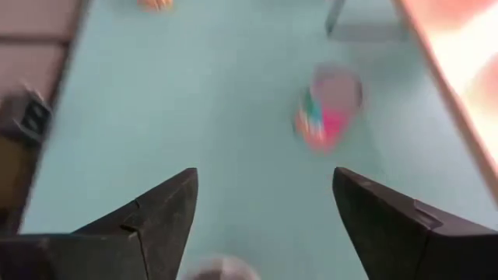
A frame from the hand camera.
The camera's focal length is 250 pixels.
[INFO] the pink can measured width: 6 centimeters
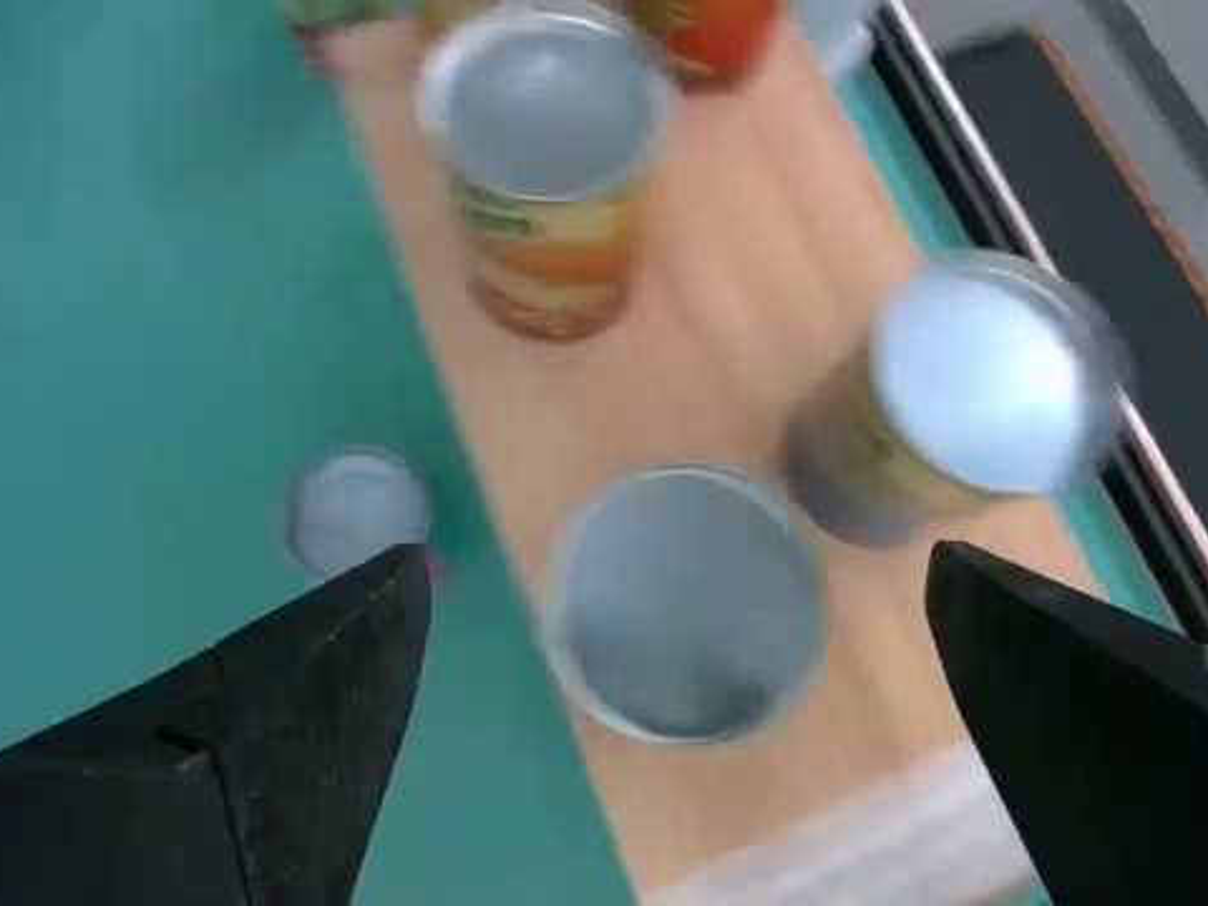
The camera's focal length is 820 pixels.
[INFO] the bare silver lid seen at (997,356) measured width: 7 centimeters
